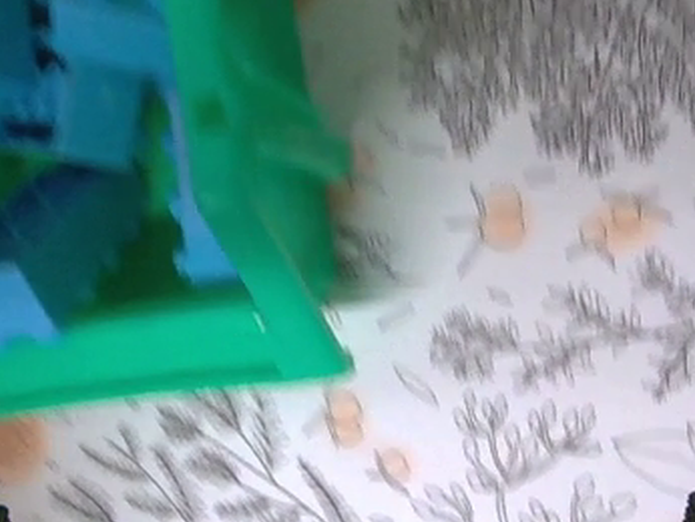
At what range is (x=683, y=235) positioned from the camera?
0.619 feet

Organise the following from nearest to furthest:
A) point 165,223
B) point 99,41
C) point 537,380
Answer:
point 99,41
point 537,380
point 165,223

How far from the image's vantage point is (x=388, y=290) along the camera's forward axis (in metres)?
0.21

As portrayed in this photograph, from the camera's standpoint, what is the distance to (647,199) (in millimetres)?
191

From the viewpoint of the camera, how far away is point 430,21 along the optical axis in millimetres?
209

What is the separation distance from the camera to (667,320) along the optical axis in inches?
7.48

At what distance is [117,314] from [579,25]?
13.6cm

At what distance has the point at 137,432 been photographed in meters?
0.24

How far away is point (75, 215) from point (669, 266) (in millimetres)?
148

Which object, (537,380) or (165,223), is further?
(165,223)

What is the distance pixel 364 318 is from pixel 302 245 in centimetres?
3.4

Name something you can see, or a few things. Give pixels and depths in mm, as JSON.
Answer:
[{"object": "green bin", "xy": [223, 57], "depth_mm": 145}]

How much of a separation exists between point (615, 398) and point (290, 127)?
0.10m

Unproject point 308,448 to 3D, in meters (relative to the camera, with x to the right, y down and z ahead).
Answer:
(-0.011, 0.053, 0.222)

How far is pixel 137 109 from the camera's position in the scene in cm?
19.4

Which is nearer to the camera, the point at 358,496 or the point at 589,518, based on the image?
the point at 589,518

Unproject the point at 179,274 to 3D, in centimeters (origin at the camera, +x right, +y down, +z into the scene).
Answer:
(-4.4, 0.3, 20.7)

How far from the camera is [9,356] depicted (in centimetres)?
20.1
